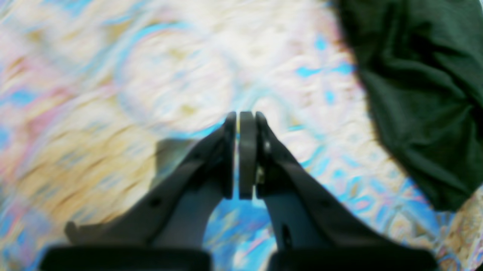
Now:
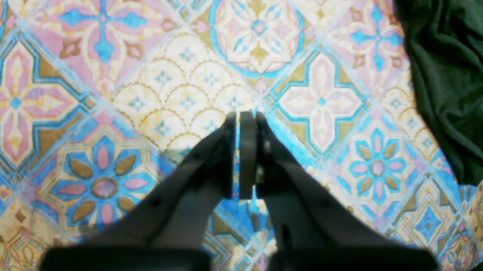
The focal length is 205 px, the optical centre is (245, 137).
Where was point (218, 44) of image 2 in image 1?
[131, 109]
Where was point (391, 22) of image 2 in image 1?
[337, 50]
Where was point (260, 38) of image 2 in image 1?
[183, 94]
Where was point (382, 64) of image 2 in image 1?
[333, 99]
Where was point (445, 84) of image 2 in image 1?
[404, 110]
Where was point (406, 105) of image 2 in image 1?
[365, 138]
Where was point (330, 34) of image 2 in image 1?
[269, 74]
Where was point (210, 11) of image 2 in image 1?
[114, 71]
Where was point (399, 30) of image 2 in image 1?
[348, 57]
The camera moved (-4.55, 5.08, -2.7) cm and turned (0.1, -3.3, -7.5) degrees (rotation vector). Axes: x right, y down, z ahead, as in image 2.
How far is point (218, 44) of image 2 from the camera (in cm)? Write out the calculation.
Same point in image 1: (131, 109)
Lens distortion: small
With the camera's turn undone = (131, 109) rotated by (-0.1, 3.3, 7.5) degrees = (150, 97)
Shift in x = 150 − 218 = -68 px
Pixels from centre = 150 − 245 = -95 px
Depth = (focal length × move right − pixels from centre × move ahead) ÷ shift = (205 × (-4.55) − (-95) × (-2.7)) ÷ (-68) = (-932.75 − 256.5) ÷ (-68) = -1189.25 ÷ (-68) = 17.5 cm
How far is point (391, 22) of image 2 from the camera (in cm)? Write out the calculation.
Same point in image 1: (337, 50)
Lens distortion: small
With the camera's turn undone = (337, 50) rotated by (-0.1, 3.3, 7.5) degrees = (362, 62)
Shift in y = 62 − 22 = 40 px
Pixels from centre = 62 − 137 = -75 px
Depth = (focal length × move down − pixels from centre × move ahead) ÷ shift = (205 × 5.08 − (-75) × (-2.7)) ÷ 40 = (1041.4 − 202.5) ÷ 40 = 838.9 ÷ 40 = 21.0 cm
